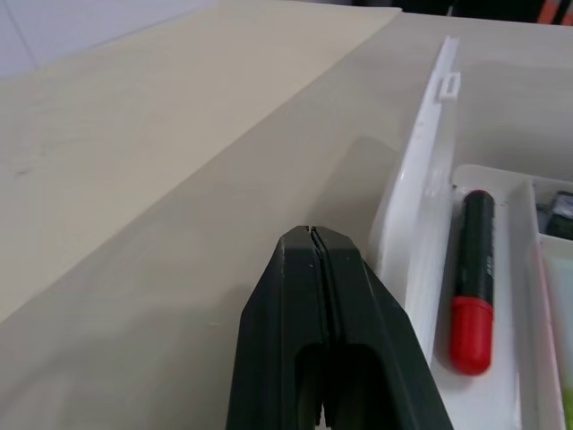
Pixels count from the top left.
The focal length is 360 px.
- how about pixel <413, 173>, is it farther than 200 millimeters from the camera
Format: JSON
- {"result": false}
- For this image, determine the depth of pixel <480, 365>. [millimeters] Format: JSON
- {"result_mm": 142}
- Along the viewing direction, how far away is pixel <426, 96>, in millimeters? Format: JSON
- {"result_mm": 127}
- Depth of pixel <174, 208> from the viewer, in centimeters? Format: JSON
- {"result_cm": 26.1}
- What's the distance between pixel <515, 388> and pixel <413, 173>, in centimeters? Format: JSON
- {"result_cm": 11.3}
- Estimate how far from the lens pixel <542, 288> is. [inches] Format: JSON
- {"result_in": 6.5}
